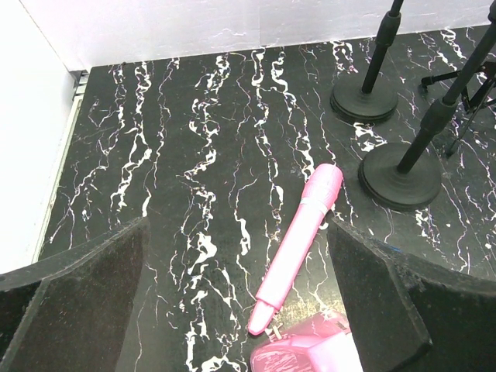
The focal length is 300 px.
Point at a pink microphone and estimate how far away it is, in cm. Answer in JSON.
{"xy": [322, 186], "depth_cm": 39.5}
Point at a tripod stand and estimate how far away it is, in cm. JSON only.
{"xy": [474, 102], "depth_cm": 46.3}
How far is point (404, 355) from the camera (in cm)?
8.2
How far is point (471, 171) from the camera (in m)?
0.435
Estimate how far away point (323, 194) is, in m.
0.391
